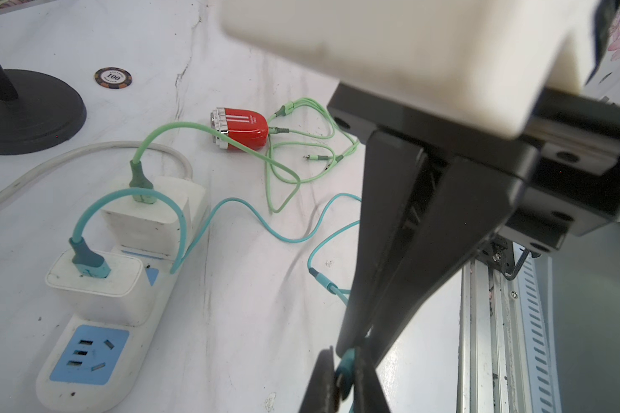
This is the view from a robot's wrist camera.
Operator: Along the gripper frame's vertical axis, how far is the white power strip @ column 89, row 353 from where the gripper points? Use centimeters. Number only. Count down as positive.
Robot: +8.9
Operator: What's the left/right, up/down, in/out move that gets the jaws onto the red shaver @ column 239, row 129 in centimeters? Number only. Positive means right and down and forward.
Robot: -13.4, -0.7, +29.9
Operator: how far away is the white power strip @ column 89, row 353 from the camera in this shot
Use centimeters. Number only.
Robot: 19.9
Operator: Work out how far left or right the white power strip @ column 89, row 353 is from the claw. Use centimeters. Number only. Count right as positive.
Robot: -18.0
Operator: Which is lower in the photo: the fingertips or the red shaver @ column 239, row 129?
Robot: the fingertips
